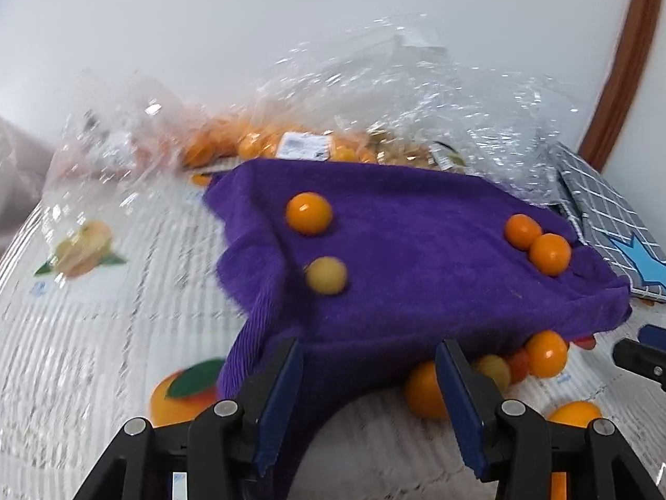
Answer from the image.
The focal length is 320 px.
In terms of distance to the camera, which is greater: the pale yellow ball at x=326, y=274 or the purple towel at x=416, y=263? The purple towel
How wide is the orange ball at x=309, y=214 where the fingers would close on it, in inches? About 1.4 in
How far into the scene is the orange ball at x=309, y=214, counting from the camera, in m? About 0.231 m
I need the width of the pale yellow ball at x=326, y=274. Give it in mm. About 26 mm
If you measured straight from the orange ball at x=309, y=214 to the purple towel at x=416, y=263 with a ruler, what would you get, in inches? About 3.6 in
